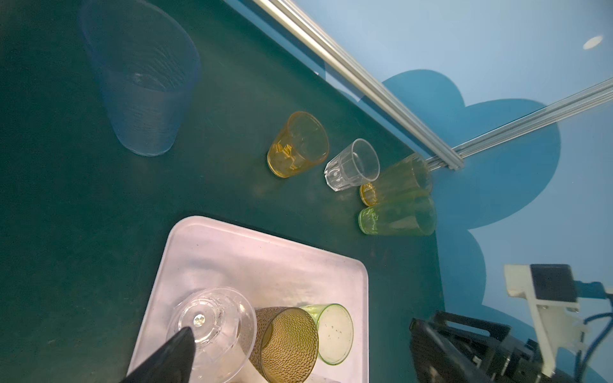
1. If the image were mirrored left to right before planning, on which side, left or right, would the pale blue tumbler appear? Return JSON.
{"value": "right"}
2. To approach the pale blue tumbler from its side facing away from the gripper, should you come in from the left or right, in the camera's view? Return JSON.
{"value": "left"}
